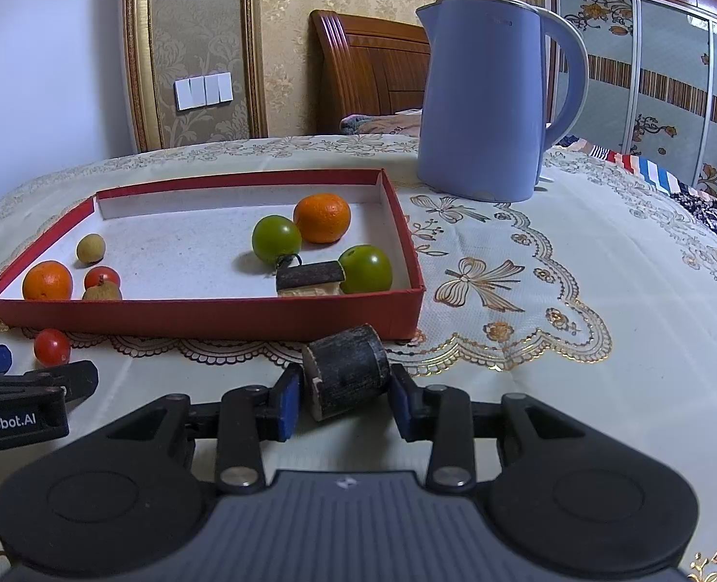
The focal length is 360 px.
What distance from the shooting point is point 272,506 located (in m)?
0.050

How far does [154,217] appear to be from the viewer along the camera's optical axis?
32.4 centimetres

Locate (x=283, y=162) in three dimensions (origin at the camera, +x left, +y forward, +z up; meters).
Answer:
(0.103, 0.466, 0.176)

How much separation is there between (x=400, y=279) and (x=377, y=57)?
1278mm

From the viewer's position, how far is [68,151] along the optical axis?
2.310 ft

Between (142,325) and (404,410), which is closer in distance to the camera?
(404,410)

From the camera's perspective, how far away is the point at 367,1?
1095 millimetres

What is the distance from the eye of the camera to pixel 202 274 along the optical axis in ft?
0.795

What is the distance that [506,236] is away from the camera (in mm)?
293

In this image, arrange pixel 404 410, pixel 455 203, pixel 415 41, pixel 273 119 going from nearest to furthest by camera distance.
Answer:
pixel 404 410, pixel 455 203, pixel 273 119, pixel 415 41

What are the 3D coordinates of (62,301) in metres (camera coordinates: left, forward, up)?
(0.177, 0.164, -0.007)

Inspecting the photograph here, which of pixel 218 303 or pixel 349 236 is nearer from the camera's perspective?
pixel 218 303

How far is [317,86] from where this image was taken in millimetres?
1140

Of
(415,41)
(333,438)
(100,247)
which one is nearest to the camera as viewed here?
(333,438)

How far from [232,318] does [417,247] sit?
159 millimetres

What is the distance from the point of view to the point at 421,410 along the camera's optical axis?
9.8 cm

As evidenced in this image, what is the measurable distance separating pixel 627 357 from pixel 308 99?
1.252m

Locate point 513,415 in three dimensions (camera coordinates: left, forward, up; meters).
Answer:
(-0.038, 0.079, -0.031)

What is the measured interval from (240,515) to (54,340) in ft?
0.644

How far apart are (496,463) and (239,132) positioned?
3.666 ft

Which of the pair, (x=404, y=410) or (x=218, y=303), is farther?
(x=218, y=303)

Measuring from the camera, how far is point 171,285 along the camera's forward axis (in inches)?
9.16

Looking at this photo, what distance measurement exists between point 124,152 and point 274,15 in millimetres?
646
